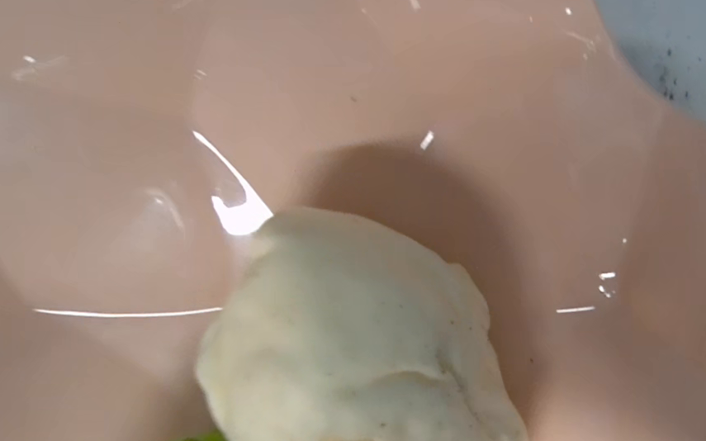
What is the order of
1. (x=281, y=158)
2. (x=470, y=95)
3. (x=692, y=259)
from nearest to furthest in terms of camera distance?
(x=692, y=259)
(x=470, y=95)
(x=281, y=158)

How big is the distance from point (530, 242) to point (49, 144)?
126 millimetres

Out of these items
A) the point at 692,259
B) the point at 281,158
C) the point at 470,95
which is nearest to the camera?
the point at 692,259

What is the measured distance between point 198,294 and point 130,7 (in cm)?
7.5

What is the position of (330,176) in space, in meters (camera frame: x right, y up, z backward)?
(-0.004, 0.011, -0.174)

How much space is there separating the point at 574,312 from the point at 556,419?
3.0cm

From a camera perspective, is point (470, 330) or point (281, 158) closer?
point (470, 330)

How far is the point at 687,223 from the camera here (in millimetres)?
117

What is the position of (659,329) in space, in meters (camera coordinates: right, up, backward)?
(0.078, -0.025, -0.127)

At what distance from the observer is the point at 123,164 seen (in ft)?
0.57

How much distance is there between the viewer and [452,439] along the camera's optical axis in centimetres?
12.0

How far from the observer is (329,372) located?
11.5cm

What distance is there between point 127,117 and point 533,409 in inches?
5.26

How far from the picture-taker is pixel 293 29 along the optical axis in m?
0.15

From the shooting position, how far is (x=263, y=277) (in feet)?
0.41

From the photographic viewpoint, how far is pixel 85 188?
0.572 ft

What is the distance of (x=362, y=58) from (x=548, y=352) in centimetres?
9.0

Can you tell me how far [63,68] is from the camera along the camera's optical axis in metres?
0.16

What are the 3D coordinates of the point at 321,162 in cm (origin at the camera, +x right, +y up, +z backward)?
(-0.7, 1.4, -17.4)

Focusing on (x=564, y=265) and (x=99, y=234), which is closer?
(x=564, y=265)

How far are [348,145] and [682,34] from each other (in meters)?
0.11

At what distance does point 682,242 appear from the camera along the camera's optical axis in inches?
4.66
